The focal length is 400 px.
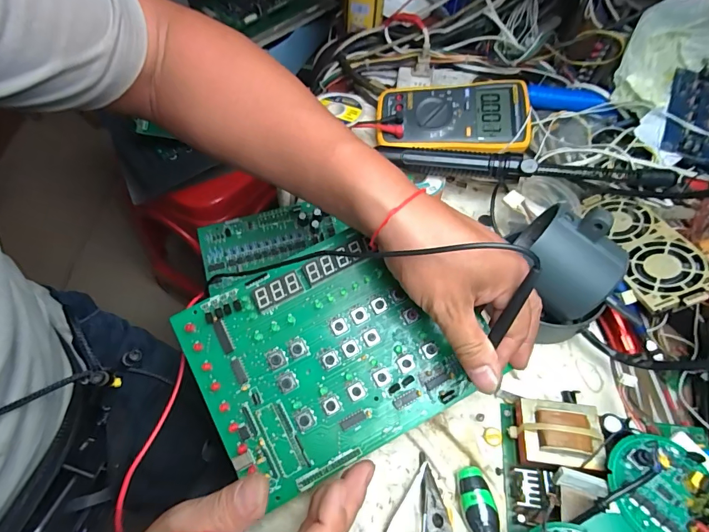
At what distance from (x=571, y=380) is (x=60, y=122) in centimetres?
170.7

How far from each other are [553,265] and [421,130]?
23.4 cm

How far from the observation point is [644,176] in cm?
40.7

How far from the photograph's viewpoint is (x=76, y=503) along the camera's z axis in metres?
0.297

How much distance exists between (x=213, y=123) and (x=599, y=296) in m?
0.330

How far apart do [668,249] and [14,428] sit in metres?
0.551

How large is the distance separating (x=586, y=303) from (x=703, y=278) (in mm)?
104

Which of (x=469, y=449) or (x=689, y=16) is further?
(x=689, y=16)

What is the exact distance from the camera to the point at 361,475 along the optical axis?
0.260m

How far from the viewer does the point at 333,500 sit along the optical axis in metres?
0.223

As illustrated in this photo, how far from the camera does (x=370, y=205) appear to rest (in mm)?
250

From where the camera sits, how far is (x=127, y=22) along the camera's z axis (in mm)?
246

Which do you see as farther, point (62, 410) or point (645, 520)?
point (62, 410)

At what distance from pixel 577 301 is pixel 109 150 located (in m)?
1.588

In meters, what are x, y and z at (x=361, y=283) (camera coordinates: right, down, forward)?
(0.005, 0.014, 0.326)

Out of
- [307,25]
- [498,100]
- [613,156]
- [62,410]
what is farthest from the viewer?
[307,25]

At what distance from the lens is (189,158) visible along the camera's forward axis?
67.6cm

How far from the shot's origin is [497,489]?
31.6 centimetres

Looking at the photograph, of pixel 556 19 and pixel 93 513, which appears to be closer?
pixel 93 513

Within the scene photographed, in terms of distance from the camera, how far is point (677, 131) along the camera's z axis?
0.441 meters

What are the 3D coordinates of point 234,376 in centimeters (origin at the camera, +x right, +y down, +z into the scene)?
(-9.2, 8.4, 30.4)

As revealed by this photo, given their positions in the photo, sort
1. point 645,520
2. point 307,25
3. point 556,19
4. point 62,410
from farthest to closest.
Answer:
point 307,25, point 556,19, point 62,410, point 645,520

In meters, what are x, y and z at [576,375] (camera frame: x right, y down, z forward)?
(0.201, 0.100, 0.368)
